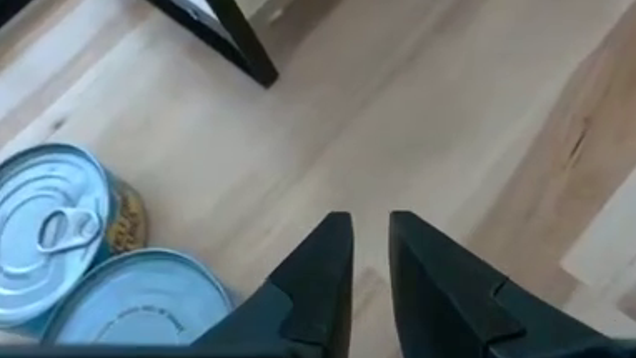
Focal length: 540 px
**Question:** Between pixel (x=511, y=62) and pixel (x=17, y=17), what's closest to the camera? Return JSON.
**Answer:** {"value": "pixel (x=511, y=62)"}

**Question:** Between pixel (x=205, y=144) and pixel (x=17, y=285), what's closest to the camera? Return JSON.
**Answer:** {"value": "pixel (x=17, y=285)"}

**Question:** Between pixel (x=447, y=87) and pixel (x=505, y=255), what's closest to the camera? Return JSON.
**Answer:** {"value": "pixel (x=505, y=255)"}

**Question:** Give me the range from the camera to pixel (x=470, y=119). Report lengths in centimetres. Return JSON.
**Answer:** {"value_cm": 24.2}

